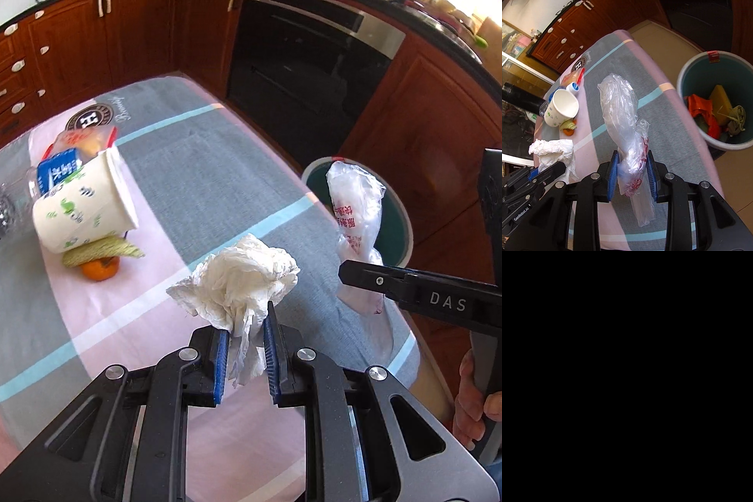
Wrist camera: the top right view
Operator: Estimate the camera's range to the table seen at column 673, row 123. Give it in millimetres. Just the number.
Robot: 154
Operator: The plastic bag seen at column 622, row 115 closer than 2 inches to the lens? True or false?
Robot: False
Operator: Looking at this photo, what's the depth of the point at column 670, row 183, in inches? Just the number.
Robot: 2.7
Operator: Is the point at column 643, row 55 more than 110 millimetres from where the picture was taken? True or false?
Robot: True
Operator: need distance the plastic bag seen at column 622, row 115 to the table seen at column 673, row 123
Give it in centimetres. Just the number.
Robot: 9.2
